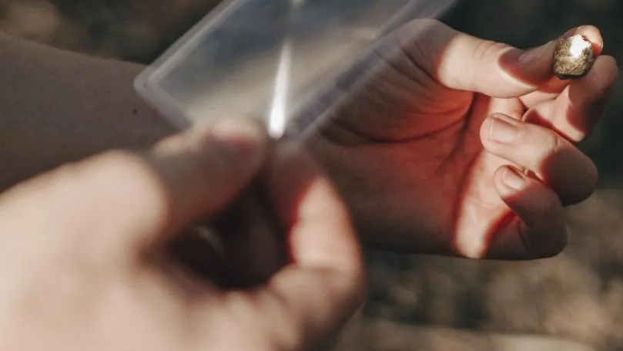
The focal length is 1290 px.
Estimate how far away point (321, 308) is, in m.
0.311
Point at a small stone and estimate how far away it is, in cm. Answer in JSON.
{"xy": [573, 57], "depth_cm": 36.7}
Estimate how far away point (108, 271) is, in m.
0.292
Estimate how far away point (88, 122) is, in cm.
41.1
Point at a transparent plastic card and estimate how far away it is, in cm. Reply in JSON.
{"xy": [299, 28], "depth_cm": 37.3}
